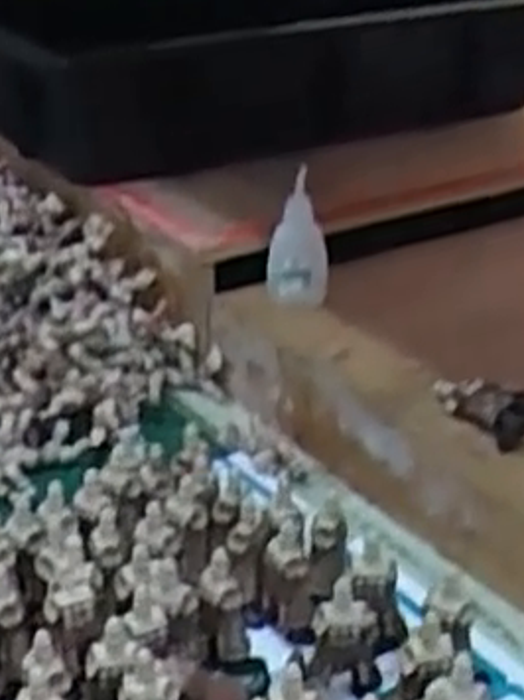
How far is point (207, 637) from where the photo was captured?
53.2cm

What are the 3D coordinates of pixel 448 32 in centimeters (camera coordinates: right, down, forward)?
(13.9, -23.7, 95.0)

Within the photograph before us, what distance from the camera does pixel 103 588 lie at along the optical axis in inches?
21.56

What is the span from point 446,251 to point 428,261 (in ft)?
0.072

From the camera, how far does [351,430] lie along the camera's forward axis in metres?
0.664

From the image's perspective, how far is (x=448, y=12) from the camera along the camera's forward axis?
938 millimetres

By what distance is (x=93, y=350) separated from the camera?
0.758 meters

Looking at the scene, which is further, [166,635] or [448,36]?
[448,36]

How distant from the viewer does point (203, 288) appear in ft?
2.559

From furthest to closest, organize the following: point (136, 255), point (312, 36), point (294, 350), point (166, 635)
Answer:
1. point (312, 36)
2. point (136, 255)
3. point (294, 350)
4. point (166, 635)

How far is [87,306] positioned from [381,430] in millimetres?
238

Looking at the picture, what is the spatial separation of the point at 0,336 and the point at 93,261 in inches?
4.01

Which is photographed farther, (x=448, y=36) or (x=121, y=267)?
(x=448, y=36)

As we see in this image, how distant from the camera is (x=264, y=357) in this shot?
73.2 cm

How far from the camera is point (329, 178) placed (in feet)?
2.905

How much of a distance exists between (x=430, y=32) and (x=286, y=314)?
309 mm

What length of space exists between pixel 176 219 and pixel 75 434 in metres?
0.166

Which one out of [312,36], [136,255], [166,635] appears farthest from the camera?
[312,36]

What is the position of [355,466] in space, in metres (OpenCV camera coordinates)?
(0.051, 0.064, 0.675)

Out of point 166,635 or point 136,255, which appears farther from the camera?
point 136,255

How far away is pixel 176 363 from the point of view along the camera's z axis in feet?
2.578

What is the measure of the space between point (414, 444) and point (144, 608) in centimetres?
18.1

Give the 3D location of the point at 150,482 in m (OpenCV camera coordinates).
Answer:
(-0.056, 0.066, 0.614)
